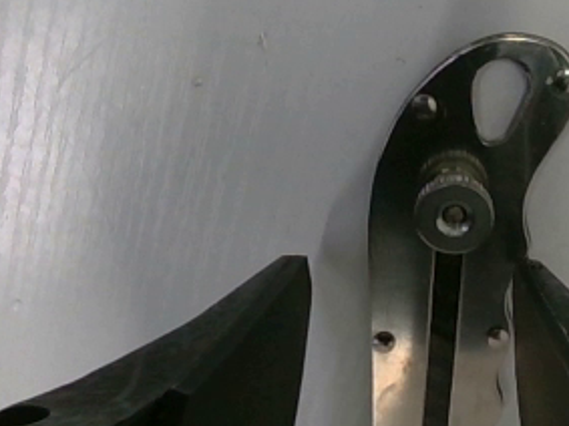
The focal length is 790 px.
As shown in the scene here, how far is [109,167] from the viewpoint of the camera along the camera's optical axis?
6.36 inches

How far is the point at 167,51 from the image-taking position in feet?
0.492

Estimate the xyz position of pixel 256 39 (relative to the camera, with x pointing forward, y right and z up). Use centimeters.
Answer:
(14.6, -0.5, 3.2)

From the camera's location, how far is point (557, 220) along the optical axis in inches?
5.87

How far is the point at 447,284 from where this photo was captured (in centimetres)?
15.5

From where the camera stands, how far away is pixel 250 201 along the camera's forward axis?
6.27 inches

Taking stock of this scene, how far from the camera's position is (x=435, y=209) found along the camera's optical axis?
14.3 cm

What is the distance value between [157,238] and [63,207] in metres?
0.019

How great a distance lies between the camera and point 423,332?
0.161 meters

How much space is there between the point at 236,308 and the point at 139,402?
0.034 meters

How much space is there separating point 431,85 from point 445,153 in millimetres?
13

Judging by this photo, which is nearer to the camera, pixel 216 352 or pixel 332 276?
pixel 216 352

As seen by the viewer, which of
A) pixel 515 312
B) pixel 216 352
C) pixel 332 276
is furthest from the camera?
pixel 332 276

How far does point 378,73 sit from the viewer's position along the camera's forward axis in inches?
5.68

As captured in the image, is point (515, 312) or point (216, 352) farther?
point (515, 312)

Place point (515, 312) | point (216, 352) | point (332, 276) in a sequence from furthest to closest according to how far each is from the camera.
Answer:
point (332, 276), point (515, 312), point (216, 352)

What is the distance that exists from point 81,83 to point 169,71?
0.017 m

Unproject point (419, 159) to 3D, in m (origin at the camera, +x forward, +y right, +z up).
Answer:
(0.146, 0.025, 0.010)

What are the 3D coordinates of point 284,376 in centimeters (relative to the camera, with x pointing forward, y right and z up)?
(12.8, 0.0, -2.6)

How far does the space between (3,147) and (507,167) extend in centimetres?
9.7

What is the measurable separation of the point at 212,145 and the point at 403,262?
43 mm

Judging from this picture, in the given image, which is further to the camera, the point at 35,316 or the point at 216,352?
the point at 35,316

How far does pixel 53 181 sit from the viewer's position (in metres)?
0.165
